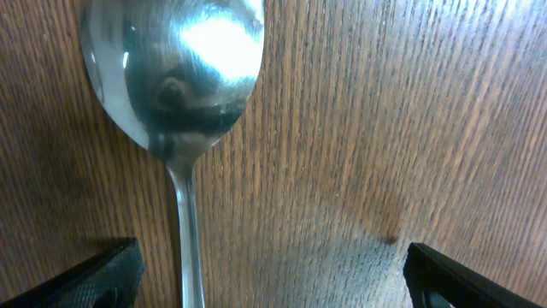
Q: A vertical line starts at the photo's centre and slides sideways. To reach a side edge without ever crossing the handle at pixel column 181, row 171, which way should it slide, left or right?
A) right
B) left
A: A)
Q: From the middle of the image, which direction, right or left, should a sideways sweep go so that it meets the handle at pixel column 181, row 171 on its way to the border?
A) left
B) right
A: A)
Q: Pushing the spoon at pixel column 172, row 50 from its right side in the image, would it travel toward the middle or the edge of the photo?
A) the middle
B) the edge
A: B)
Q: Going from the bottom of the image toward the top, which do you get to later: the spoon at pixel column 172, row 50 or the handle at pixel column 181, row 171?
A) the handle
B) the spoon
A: B)
